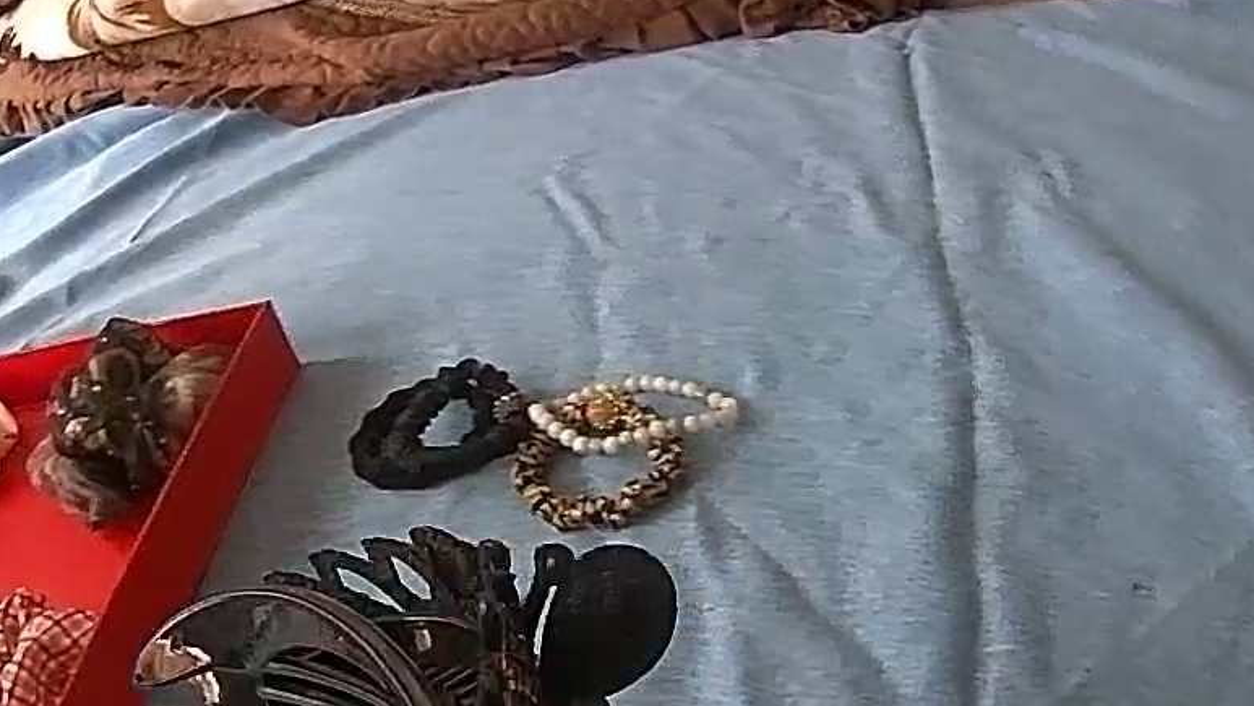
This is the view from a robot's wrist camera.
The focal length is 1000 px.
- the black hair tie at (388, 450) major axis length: 6.8cm.
